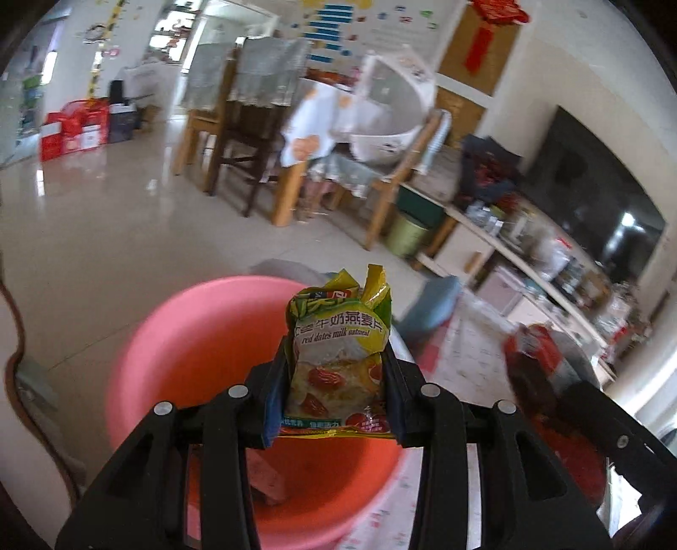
**What's the camera's distance to the spot at (221,259)?**
1.01 m.

**What distance is the spot at (202,172) from the camera at?**
1.60 m.

**If I drew a straight line from the spot at (363,164) to the spot at (399,168), how long would it be?**
0.19 m.

**Can you measure the spot at (221,259) to the spot at (466,238)?**
1.24 m.

**What depth would a depth sensor at the camera report for the spot at (363,164)?**
1.28 m.

**Distance of the spot at (509,270) from the lens?**
1.22 m.

**In this picture, how far from the camera is the spot at (417,195)?**
1.43 m.

**At what distance from the camera does the spot at (399,168) appear?**
1.22 m.

